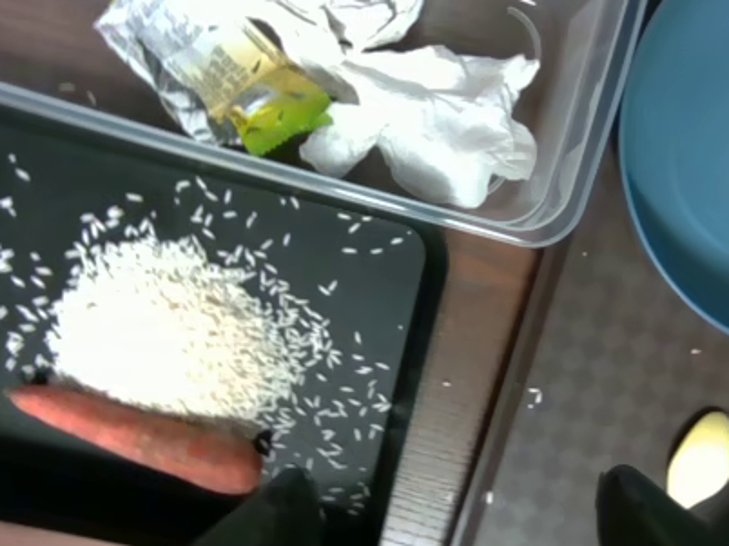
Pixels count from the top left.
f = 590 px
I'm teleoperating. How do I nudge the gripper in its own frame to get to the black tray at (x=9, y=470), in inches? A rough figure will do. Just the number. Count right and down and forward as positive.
-9, 6, 6

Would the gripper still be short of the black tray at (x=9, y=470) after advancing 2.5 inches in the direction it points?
Yes.

